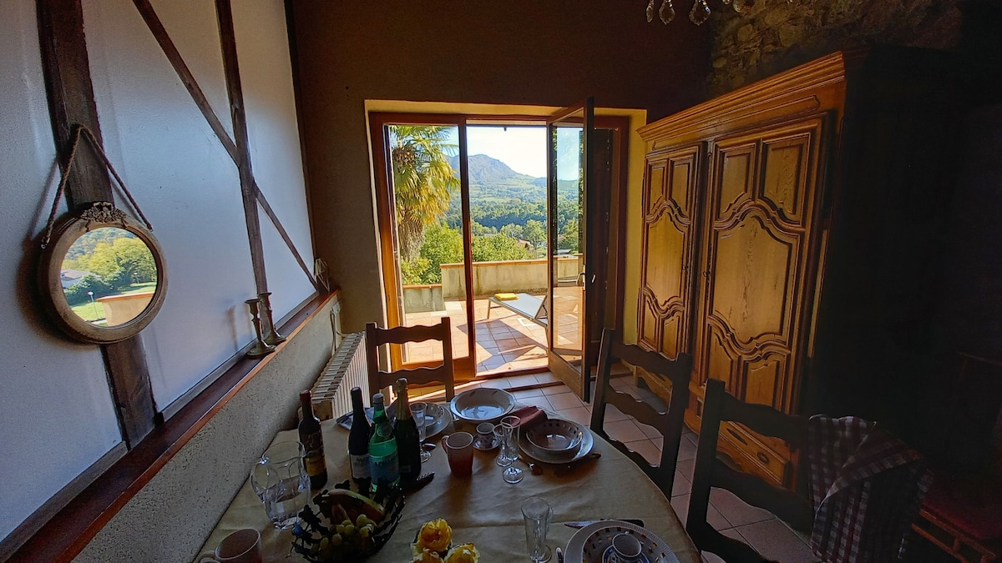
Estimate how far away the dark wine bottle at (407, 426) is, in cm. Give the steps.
Opposite edges: (399, 379), (412, 484)
Real span ≈ 31.1 cm
Span in the image = √((412 - 399)² + (484 - 379)²) = 106 px
Focal length ≈ 400 px
Depth = focal length × real span / span in the image = 400 × 31.1 / 106 = 117.4 cm
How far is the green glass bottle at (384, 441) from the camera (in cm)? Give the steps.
Opposite edges: (377, 392), (385, 484)
Real span ≈ 25.2 cm
Span in the image = √((385 - 377)² + (484 - 392)²) = 92 px
Depth = focal length × real span / span in the image = 400 × 25.2 / 92 = 109.6 cm
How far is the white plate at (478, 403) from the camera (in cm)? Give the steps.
Opposite edges: (449, 405), (515, 405)
Real span ≈ 25.4 cm
Span in the image = 515 - 449 = 66 px
Depth = focal length × real span / span in the image = 400 × 25.4 / 66 = 153.9 cm
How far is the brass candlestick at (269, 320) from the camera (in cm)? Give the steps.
Opposite edges: (261, 293), (277, 345)
Real span ≈ 21.5 cm
Span in the image = √((277 - 261)² + (345 - 293)²) = 54 px
Depth = focal length × real span / span in the image = 400 × 21.5 / 54 = 159.3 cm
